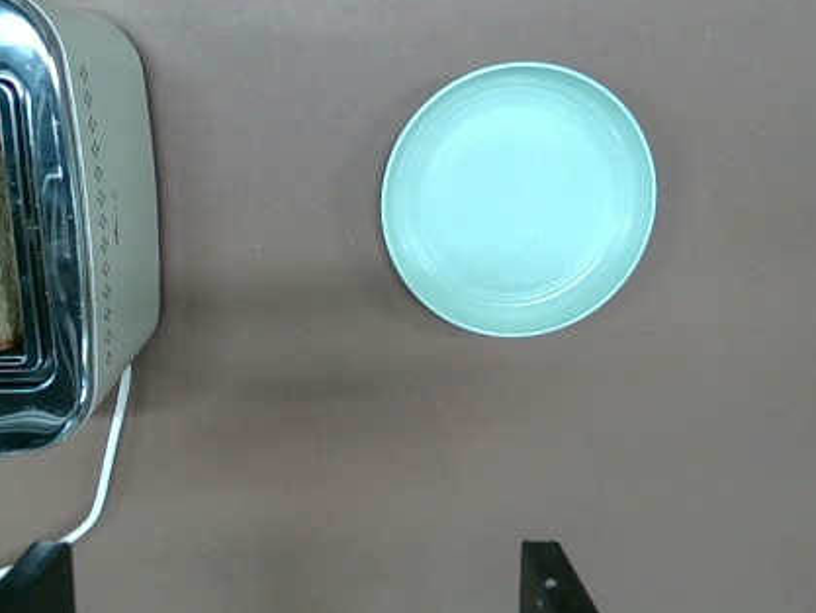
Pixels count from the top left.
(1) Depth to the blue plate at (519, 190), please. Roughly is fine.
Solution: 22 in
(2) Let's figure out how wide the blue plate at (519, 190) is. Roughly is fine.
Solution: 8 in
